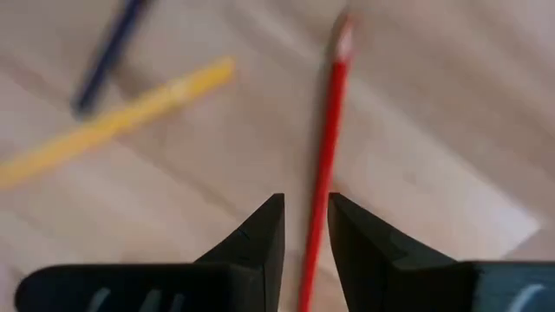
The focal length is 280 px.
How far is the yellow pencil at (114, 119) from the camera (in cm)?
13.4
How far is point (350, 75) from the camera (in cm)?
12.6
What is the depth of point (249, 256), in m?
0.060
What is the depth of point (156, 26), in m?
0.125
